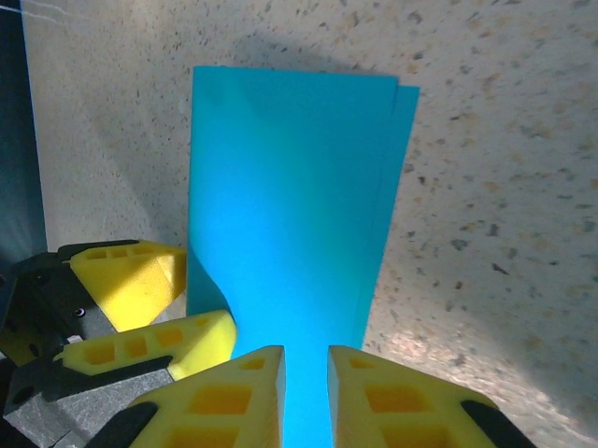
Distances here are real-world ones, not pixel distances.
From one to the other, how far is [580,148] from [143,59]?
0.808 feet

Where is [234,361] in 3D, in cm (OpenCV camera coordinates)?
(-1.5, 3.0, 8.1)

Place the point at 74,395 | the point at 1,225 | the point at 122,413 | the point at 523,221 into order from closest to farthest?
the point at 122,413 → the point at 523,221 → the point at 74,395 → the point at 1,225

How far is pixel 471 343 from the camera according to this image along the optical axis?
10.2 cm

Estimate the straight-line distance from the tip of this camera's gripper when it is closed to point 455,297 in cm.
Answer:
4.7

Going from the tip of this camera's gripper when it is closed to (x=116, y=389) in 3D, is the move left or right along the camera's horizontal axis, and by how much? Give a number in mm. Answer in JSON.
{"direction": "left", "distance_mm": 60}

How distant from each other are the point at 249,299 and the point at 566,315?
4.26 inches

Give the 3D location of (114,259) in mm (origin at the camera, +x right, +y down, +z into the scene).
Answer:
(-96, 16, 188)

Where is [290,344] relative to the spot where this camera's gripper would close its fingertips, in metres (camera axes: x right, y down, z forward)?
(-0.006, 0.013, 0.054)

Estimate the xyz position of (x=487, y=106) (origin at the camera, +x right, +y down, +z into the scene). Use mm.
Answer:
(48, -31, 93)

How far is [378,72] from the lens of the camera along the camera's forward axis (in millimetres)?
114

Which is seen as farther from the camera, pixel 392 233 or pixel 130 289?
pixel 130 289

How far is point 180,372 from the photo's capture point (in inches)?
4.91

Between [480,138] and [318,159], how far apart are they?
5.2cm

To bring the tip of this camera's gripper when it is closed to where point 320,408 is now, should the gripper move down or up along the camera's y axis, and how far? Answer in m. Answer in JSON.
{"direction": "down", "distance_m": 0.037}

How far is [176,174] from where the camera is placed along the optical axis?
22.0 cm

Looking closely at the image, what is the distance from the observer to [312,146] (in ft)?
0.417

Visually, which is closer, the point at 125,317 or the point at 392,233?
the point at 392,233

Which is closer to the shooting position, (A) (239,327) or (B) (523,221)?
(B) (523,221)

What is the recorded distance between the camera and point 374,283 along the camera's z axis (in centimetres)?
12.4

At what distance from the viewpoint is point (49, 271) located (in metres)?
0.174

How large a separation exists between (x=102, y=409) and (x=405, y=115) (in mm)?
132

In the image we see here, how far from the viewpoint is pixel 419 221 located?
0.360ft

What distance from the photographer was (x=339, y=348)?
0.287ft

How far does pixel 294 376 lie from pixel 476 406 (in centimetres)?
9.7

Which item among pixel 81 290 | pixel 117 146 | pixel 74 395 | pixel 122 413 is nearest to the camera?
pixel 122 413

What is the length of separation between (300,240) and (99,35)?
0.277m
